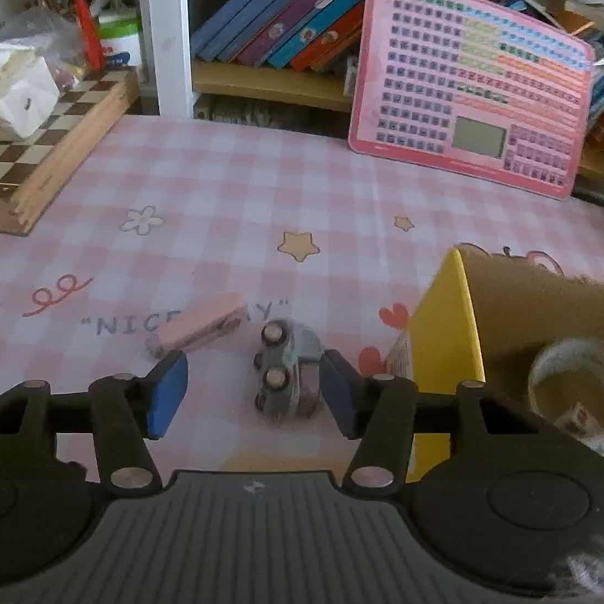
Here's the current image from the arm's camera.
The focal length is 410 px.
Prompt: Of two statements, 'the wooden chess box at (28, 171) is left of the centre' and 'the wooden chess box at (28, 171) is right of the centre', which is true, the first or the second?
Response: the first

Prompt: I want a half-size crop that excludes the part of the wooden chess box at (28, 171). Which half do I discard, left or right?
Response: left

